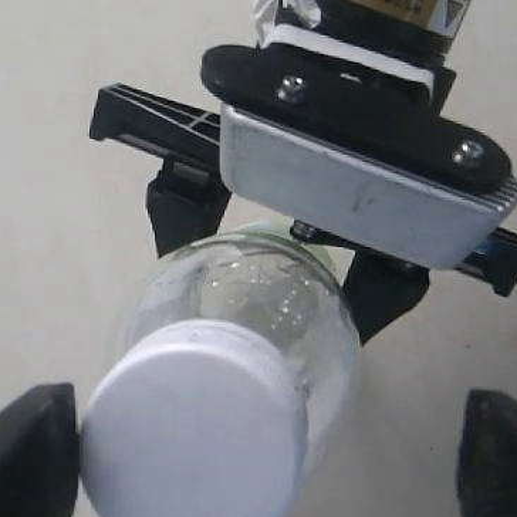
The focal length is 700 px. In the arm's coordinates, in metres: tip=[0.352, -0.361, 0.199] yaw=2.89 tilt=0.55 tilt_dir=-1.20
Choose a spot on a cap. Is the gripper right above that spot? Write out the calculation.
Cap: pixel (193, 441)
Going straight down, the gripper lands at: (278, 439)
Error right in the image ≈ -0.011 m
Error up in the image ≈ 0.000 m
Image right, in the arm's axes = (cos(yaw), sin(yaw)) = (cos(2.89), sin(2.89)) = (-0.969, 0.249)
Image up, in the arm's axes = (-sin(yaw), cos(yaw)) = (-0.249, -0.969)
Move = error right × image right + error up × image up = -0.011 × (-0.969, 0.249) + 0.000 × (-0.249, -0.969) = (0.011, -0.003) m
Target = tip + move = (0.352, -0.361) + (0.011, -0.003) = (0.363, -0.364) m
Distance to move = √(0.011² + (-0.003)²) = 0.011 m
Lined up (within 0.02 m)? 0.011 < 0.02, so yes
